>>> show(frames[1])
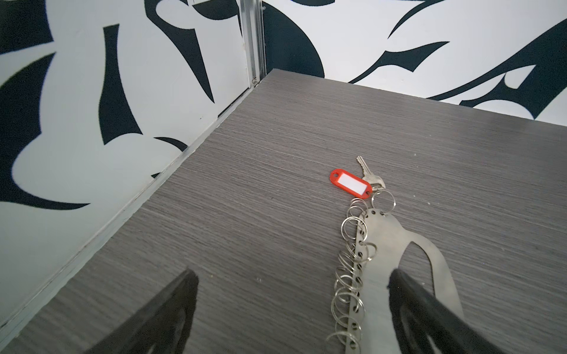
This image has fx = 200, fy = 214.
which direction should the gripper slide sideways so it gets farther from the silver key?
left
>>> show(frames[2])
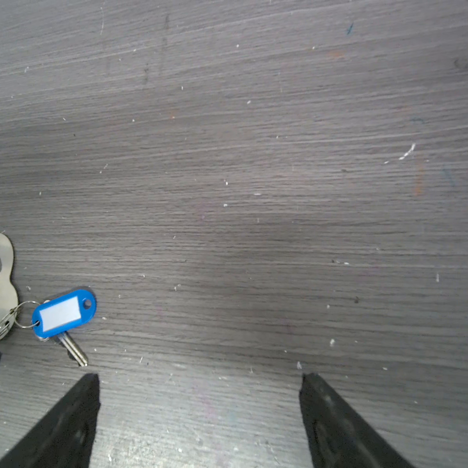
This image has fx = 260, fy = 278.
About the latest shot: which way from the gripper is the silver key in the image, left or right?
left
